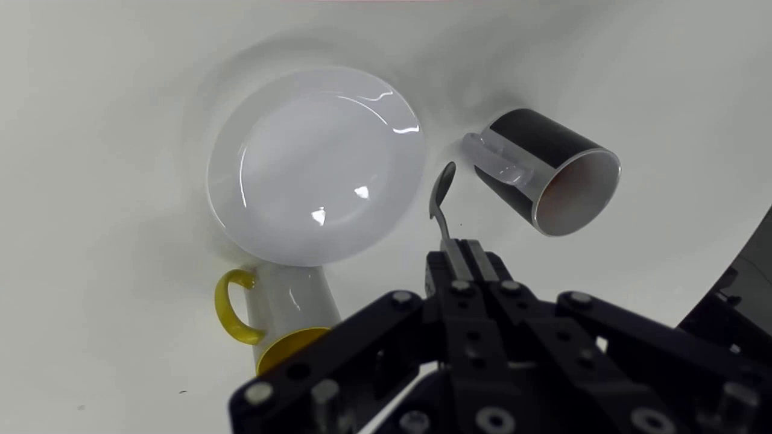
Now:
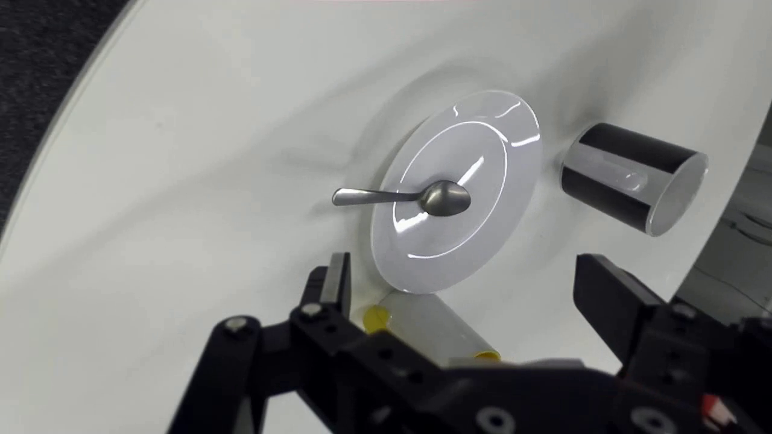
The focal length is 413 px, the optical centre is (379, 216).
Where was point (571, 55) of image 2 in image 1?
[459, 30]
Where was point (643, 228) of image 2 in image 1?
[533, 225]
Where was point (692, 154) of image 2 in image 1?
[589, 148]
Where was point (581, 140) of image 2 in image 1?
[492, 125]
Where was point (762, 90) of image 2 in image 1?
out of view
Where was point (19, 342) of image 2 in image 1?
out of view
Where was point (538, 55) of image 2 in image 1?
[409, 28]
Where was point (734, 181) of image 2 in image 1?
out of view
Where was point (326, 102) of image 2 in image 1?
[133, 64]
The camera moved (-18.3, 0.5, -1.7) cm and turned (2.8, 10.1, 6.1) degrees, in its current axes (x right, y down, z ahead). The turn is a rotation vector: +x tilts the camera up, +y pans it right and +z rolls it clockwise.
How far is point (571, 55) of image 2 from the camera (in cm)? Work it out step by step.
Match in image 1: (459, 30)
Lens distortion: small
Without the rotation = (459, 30) rotated by (-2.8, -10.1, -6.1) degrees = (366, 53)
Shift in x = 366 - 571 = -205 px
Pixels from centre = 366 - 379 = -13 px
Depth = (focal length * move right - pixels from centre * move ahead) / shift = (413 * (-18.3) - (-13) * (-1.7)) / (-205) = (-7557.9 - 22.1) / (-205) = -7580 / (-205) = 37.0 cm
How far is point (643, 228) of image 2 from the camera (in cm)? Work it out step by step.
Match in image 1: (533, 225)
Lens distortion: small
Without the rotation = (533, 225) rotated by (-2.8, -10.1, -6.1) degrees = (456, 232)
Shift in x = 456 - 643 = -187 px
Pixels from centre = 456 - 379 = 77 px
Depth = (focal length * move right - pixels from centre * move ahead) / shift = (413 * (-18.3) - 77 * (-1.7)) / (-187) = (-7557.9 - (-130.9)) / (-187) = -7427 / (-187) = 39.7 cm
